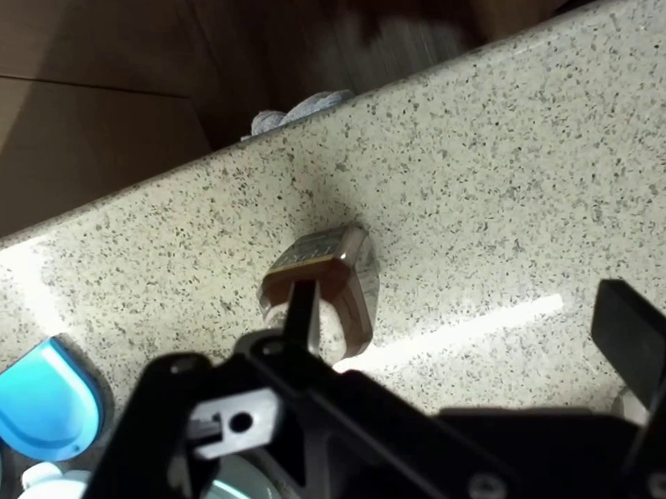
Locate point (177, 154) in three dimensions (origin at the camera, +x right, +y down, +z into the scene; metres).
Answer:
(-0.297, -0.183, 0.997)

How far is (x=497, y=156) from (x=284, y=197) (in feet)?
0.568

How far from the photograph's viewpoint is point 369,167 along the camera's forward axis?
1.329 ft

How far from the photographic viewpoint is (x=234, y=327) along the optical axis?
1.486ft

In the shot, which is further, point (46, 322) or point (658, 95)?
point (46, 322)

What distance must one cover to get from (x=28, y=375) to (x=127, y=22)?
76.0cm

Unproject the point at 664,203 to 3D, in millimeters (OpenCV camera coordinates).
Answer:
(259, -36, 382)

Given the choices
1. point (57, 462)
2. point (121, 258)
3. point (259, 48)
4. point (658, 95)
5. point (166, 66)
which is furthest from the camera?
point (259, 48)

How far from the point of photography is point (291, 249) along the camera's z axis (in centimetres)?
37.6

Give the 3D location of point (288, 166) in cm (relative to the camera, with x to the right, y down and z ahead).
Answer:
(-3.5, -6.7, 41.3)

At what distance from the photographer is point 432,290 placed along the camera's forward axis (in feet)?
1.387

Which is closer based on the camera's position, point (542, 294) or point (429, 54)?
point (542, 294)

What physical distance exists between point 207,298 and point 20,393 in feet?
0.666

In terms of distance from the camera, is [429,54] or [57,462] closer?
[57,462]

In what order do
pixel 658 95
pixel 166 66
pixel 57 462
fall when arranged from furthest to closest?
pixel 166 66 → pixel 57 462 → pixel 658 95

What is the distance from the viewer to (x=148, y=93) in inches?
38.46

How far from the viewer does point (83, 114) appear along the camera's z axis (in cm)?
75.1

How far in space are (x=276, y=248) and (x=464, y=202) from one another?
159mm

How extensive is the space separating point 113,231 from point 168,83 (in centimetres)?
73.4

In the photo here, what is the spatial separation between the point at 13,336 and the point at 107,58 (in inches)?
22.25

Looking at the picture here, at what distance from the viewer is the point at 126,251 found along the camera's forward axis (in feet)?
1.470

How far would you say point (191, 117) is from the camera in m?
1.131

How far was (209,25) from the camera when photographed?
1189mm
